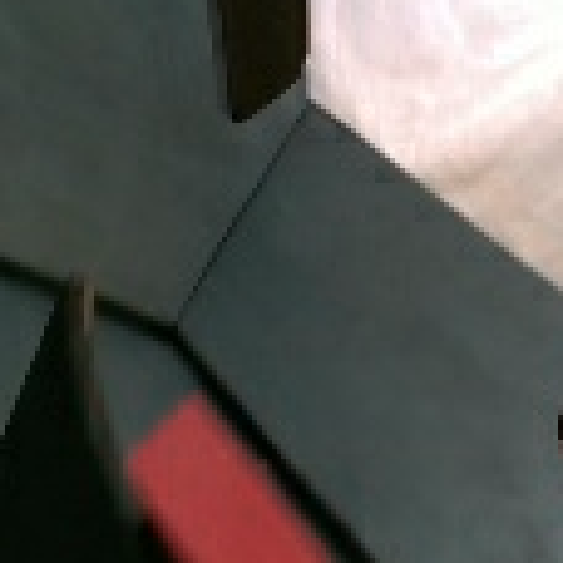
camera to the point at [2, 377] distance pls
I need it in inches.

12.3in

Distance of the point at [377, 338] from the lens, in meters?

0.455m

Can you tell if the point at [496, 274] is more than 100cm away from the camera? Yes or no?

No

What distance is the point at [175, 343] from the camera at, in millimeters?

481mm

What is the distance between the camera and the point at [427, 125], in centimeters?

63.1cm

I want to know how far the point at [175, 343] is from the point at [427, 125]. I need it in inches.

10.5in

